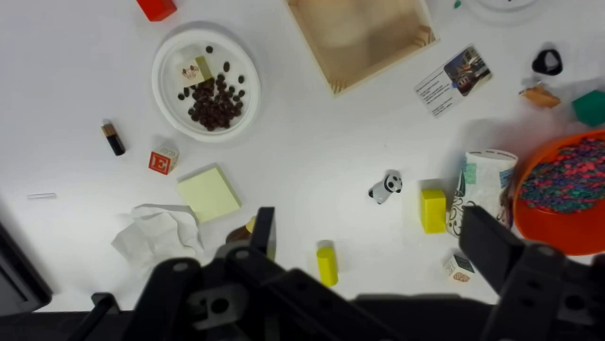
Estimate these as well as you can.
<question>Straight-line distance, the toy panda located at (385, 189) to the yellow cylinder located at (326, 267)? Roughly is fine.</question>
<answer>approx 16 cm</answer>
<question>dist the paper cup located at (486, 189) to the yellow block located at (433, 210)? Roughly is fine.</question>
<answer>~9 cm</answer>
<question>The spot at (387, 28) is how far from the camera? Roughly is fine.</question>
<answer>That's 43 cm.</answer>
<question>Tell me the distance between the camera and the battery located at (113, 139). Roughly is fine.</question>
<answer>Looks like 52 cm.</answer>
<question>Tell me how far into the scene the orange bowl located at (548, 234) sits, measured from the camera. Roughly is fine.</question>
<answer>The orange bowl located at (548, 234) sits about 47 cm away.</answer>
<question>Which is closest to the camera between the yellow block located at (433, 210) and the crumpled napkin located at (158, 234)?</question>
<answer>The yellow block is in front.</answer>
